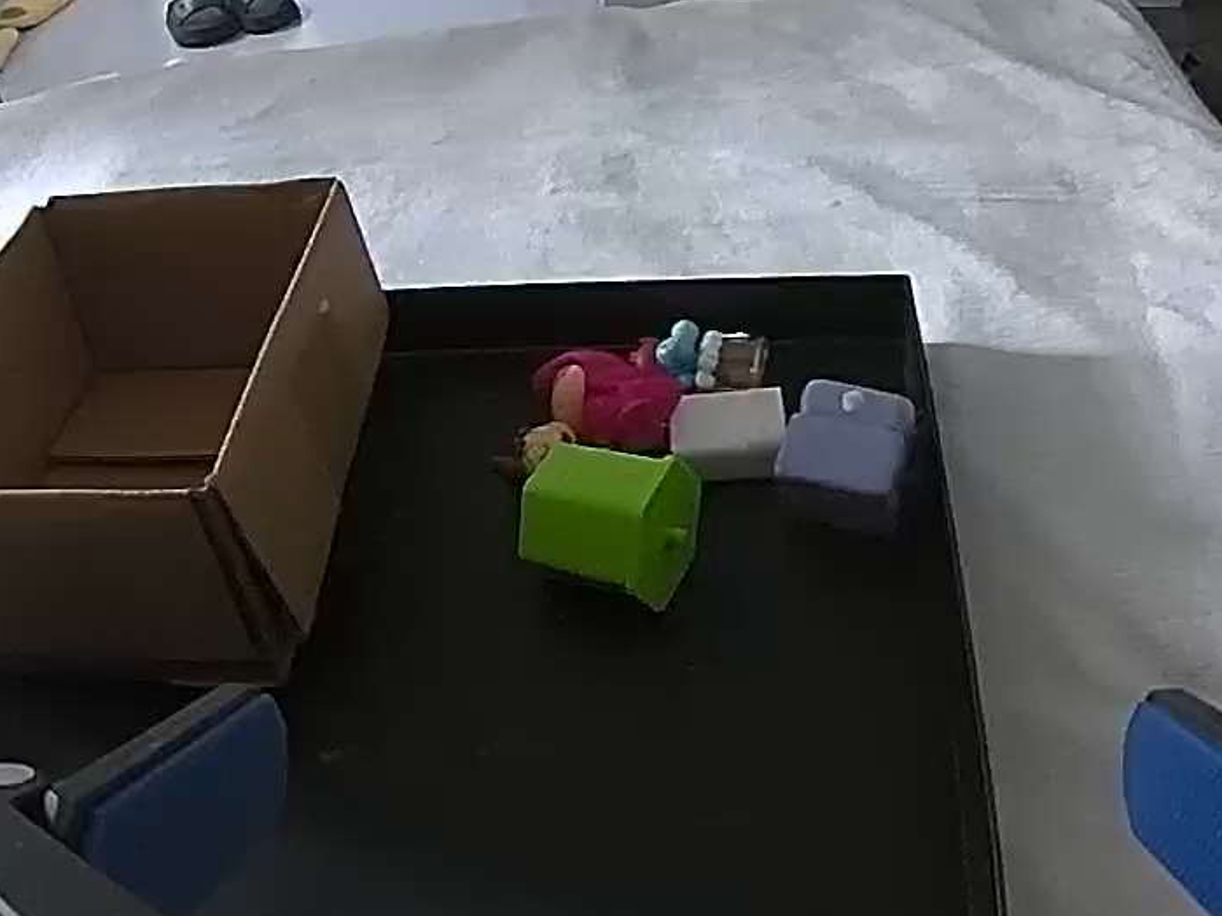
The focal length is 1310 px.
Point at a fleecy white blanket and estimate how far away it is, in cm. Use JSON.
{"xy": [1205, 481], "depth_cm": 49.1}
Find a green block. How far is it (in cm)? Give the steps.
Position in the image: (612, 521)
Edge pixels: (527, 482), (694, 544)
Span in the image = √((694 − 527)² + (544 − 482)²) = 178 px
Real span ≈ 6.3 cm
Distance = focal length × real span ÷ span in the image = 1310 × 6.3 ÷ 178 = 46.4 cm
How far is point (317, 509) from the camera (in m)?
0.461
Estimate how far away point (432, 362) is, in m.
0.592
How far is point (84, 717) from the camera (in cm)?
42.4
